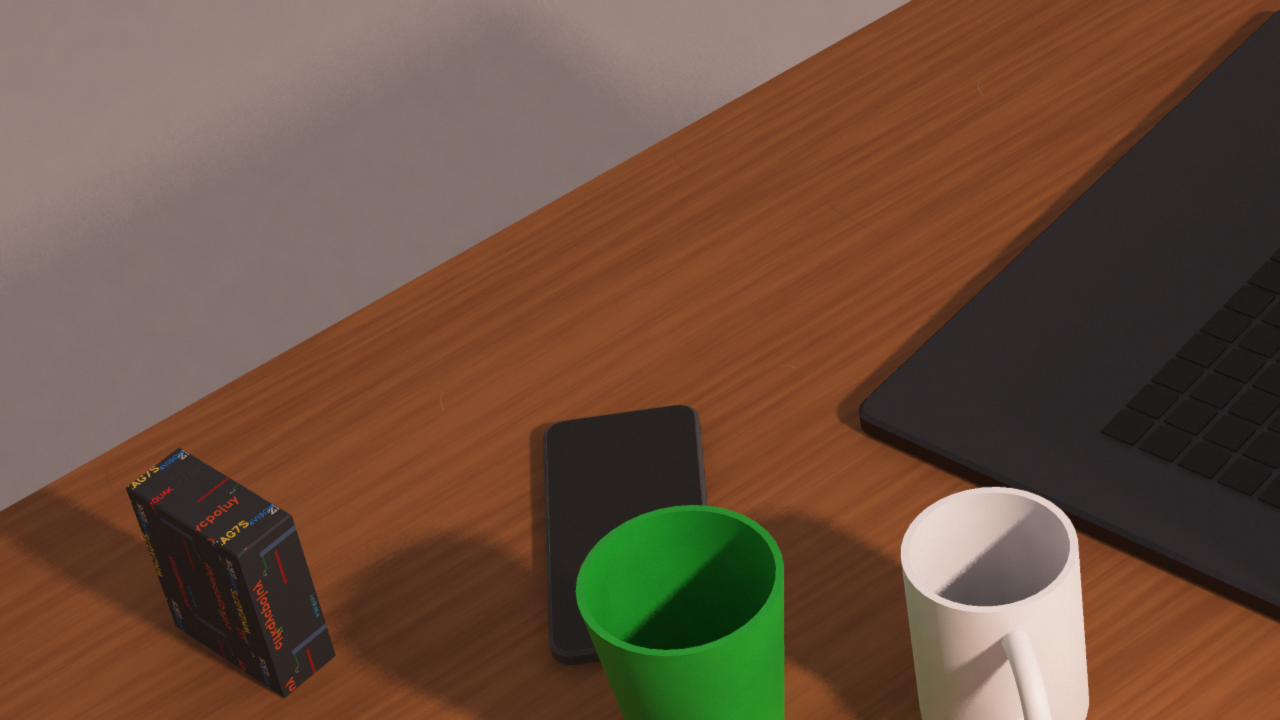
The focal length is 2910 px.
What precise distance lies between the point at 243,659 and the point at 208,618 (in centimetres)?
2.2

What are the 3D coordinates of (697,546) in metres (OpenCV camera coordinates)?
(0.022, 0.071, 1.104)

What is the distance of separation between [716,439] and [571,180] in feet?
4.071

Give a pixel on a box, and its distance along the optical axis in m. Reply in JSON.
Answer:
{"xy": [232, 571], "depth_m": 1.153}

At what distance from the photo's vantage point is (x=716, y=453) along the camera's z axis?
1.268 m

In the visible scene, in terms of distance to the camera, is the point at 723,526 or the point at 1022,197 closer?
the point at 723,526

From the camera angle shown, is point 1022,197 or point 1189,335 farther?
point 1022,197

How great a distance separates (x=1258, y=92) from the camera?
1.385 m

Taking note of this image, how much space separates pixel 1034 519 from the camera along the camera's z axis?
1103mm

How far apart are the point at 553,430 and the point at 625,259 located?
0.129 m

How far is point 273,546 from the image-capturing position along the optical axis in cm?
115.4

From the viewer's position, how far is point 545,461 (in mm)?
1269

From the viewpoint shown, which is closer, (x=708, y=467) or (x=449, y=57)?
(x=708, y=467)

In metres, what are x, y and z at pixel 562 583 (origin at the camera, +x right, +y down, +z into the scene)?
(-0.032, 0.093, 1.210)

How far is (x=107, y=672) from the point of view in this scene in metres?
1.222

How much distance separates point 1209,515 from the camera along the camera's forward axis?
3.867 feet

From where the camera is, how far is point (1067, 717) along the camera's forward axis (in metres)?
1.107

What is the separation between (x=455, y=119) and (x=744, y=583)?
1.531m
